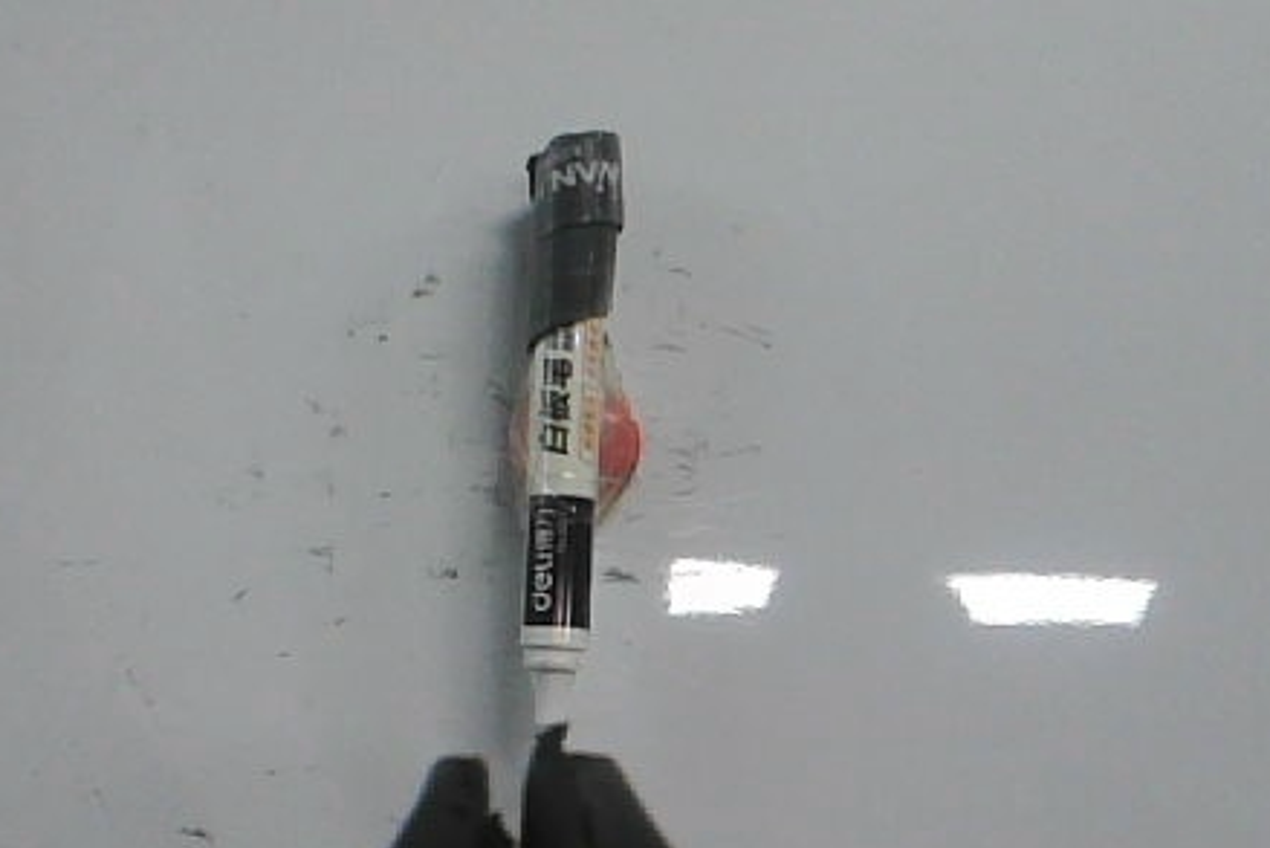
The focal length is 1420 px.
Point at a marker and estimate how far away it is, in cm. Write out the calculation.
Position in the image: (577, 201)
Opposite edges: (564, 722), (576, 135)
Size in the image = √((576 − 564)² + (722 − 135)²) = 587 px
Actual size ≈ 12.8 cm
Distance = focal length × actual size ÷ size in the image = 1420 × 12.8 ÷ 587 = 31.0 cm
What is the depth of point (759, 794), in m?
0.318
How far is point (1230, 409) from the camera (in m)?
0.324
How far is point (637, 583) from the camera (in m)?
0.321
